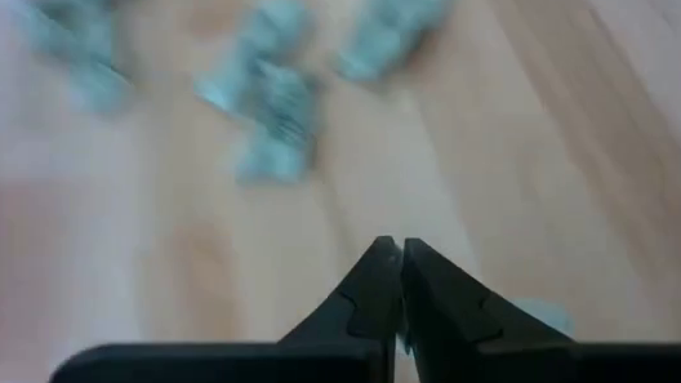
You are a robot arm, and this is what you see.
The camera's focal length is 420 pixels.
[request] depth of pixel (467, 41)
I need it in cm.
[reply] It's 16.5 cm away.
[request] depth of pixel (572, 23)
I need it in cm.
[reply] It's 15.4 cm away.
[request] depth of pixel (156, 304)
I need it in cm.
[reply] It's 17.6 cm away.
[request] depth of pixel (361, 16)
I need it in cm.
[reply] It's 18.2 cm away.
[request] depth of pixel (45, 132)
I need it in cm.
[reply] It's 21.9 cm away.
